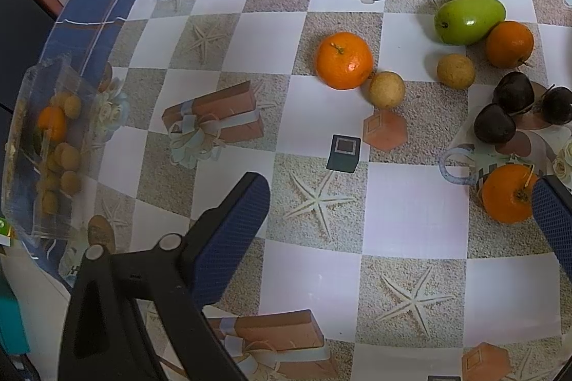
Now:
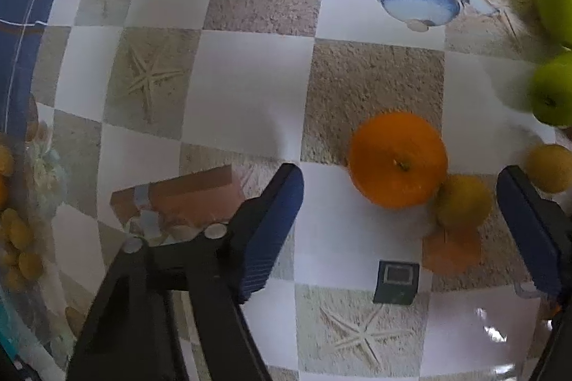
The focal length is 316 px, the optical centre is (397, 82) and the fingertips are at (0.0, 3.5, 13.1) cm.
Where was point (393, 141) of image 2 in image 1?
[336, 40]
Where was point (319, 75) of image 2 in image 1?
[307, 30]
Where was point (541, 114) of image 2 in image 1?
[442, 35]
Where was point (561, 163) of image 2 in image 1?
[455, 60]
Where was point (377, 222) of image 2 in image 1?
[335, 107]
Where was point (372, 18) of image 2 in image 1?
out of view
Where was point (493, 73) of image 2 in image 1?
[416, 22]
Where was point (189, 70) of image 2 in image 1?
[231, 34]
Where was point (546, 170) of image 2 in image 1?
[446, 67]
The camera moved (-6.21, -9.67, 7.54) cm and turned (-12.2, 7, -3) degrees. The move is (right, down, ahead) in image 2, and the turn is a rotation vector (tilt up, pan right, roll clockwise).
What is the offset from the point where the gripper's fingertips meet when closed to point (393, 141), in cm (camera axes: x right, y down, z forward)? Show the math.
In image 1: (336, 40)
Lens distortion: small
Without the rotation = (336, 40) rotated by (12.2, -7, 3) degrees = (294, -39)
Disparity in y = -39 − 141 = -180 px
Pixels from centre = -39 − 82 = -121 px
Depth = (focal length × move down − pixels from centre × move ahead) / disparity = (316 × (-9.67) − (-121) × 7.54) / (-180) = (-3055.72 − (-912.34)) / (-180) = -2143.38 / (-180) = 11.9 cm
Right of the camera = (x − centre x) × depth / focal length = (393 − 397) × 11.9 / 316 = -0.2 cm
Down from the camera = (y − centre y) × depth / focal length = (141 − 82) × 11.9 / 316 = 2.2 cm
From the fingertips = (right, down, depth) − fingertips = (-0.2, 2.2, 11.9) − (0.0, 3.5, 13.1) = (-0.2, -1.3, -1.2) cm
Would closing now pinch that exact spot? maybe
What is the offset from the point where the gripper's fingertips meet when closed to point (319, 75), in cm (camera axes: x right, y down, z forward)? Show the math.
In image 1: (307, 30)
Lens distortion: small
Without the rotation = (307, 30) rotated by (12.2, -7, 3) degrees = (261, -53)
Disparity in y = -53 − 75 = -128 px
Pixels from centre = -53 − 82 = -135 px
Depth = (focal length × move down − pixels from centre × move ahead) / disparity = (316 × (-9.67) − (-135) × 7.54) / (-128) = (-3055.72 − (-1017.9)) / (-128) = -2037.82 / (-128) = 15.9 cm
Right of the camera = (x − centre x) × depth / focal length = (319 − 397) × 15.9 / 316 = -3.9 cm
Down from the camera = (y − centre y) × depth / focal length = (75 − 82) × 15.9 / 316 = -0.4 cm
From the fingertips = (right, down, depth) − fingertips = (-3.9, -0.4, 15.9) − (0.0, 3.5, 13.1) = (-3.9, -3.9, 2.8) cm
Would closing now pinch that exact spot? no
